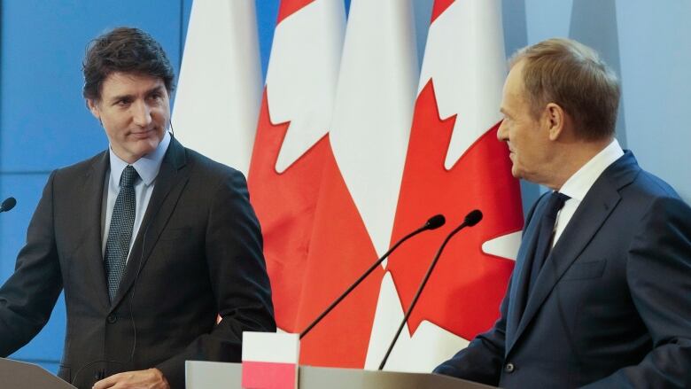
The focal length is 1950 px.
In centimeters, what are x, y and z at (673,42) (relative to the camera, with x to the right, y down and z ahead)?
(97, -45, 578)

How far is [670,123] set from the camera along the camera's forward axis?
18.9 ft

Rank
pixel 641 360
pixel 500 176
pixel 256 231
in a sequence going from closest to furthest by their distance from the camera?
1. pixel 641 360
2. pixel 256 231
3. pixel 500 176

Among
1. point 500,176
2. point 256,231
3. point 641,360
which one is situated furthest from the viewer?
point 500,176

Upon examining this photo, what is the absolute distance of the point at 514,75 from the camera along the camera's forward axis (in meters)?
4.59

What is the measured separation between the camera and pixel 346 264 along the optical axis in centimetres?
647

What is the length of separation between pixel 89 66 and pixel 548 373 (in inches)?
61.0

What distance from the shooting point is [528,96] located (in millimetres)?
4508

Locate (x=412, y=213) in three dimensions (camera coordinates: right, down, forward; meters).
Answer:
(0.21, 0.06, 6.21)

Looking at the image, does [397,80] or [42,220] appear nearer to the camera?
[42,220]

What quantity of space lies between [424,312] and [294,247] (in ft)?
2.86

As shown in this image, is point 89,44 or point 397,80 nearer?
point 89,44

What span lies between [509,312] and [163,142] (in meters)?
1.08

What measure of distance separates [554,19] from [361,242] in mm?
1010

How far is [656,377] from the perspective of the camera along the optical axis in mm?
3809

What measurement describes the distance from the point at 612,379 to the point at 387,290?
7.86ft

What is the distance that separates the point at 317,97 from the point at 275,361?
367cm

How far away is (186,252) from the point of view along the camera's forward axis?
191 inches

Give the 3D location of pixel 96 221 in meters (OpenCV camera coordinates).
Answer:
(-0.64, 0.07, 4.98)

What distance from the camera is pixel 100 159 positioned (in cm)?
524

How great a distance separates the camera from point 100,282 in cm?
482

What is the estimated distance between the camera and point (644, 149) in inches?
235
